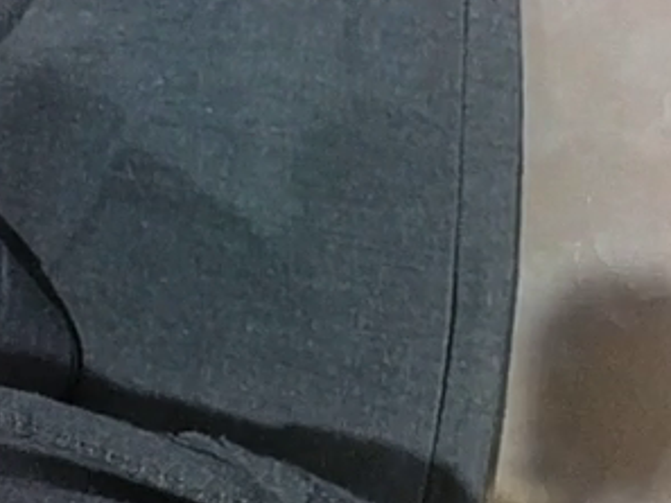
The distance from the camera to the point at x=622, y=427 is 14.9 cm.
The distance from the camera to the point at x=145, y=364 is 15.7 cm.
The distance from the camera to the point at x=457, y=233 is 14.7 cm.
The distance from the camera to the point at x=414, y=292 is 14.5 cm.
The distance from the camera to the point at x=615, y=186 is 15.2 cm.
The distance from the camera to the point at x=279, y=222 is 15.1 cm.
